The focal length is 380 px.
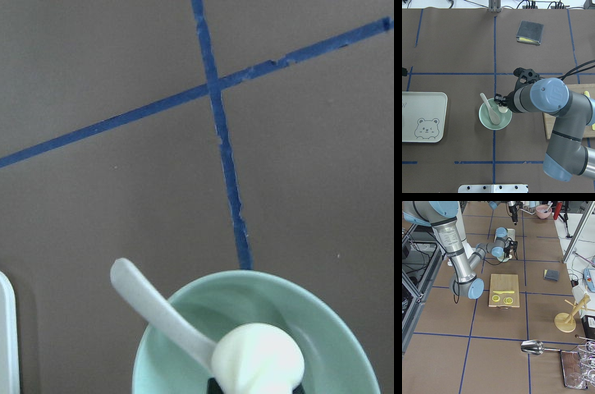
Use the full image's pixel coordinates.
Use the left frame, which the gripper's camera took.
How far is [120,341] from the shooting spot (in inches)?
11.92

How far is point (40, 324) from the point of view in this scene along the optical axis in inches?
13.33

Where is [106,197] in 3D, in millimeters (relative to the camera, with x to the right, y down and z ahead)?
(-76, 0, 326)

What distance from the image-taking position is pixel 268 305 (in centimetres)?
23.5

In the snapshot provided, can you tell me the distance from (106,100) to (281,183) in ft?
0.577

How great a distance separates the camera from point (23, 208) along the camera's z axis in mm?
366

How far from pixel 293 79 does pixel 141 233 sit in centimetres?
16.5

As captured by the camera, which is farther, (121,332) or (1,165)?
(1,165)

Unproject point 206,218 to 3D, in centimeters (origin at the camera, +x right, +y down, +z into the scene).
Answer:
(0.7, 1.6, 28.5)

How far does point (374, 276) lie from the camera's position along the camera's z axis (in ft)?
0.757

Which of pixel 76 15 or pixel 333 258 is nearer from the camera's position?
pixel 333 258

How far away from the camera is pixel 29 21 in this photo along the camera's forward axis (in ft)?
1.300

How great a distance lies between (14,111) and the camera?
388 mm

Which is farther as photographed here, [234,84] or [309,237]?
[234,84]

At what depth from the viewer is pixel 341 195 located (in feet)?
0.804

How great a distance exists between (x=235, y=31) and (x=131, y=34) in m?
0.099

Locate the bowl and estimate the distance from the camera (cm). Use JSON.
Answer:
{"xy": [337, 355], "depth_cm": 21.3}

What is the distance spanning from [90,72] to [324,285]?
27.2cm
